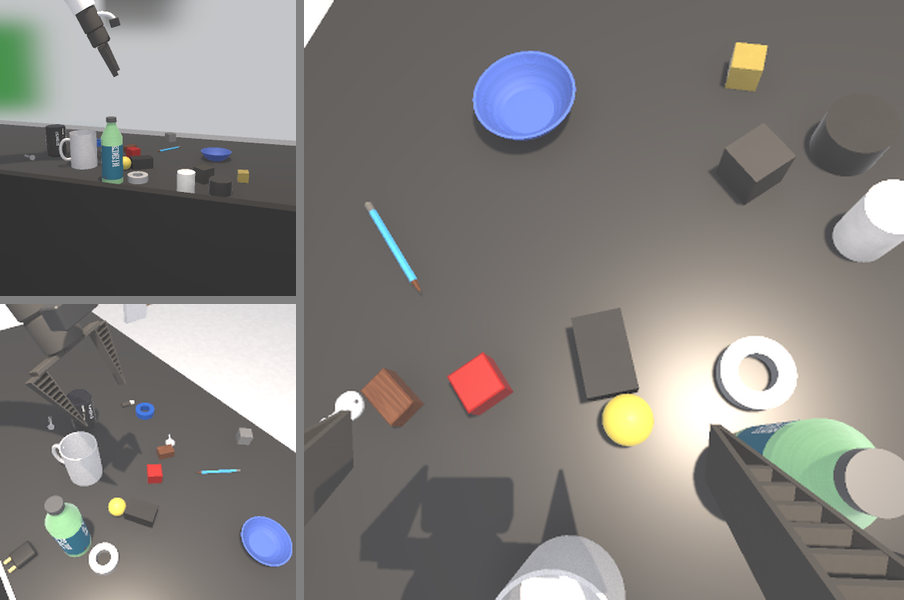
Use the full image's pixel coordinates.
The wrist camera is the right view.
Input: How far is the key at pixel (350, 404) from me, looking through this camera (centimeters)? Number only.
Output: 43.6
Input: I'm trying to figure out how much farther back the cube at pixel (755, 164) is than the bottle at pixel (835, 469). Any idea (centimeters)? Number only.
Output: 20.1
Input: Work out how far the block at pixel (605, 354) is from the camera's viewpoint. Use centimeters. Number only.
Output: 41.1
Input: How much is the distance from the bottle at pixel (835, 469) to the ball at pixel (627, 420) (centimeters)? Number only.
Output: 17.0
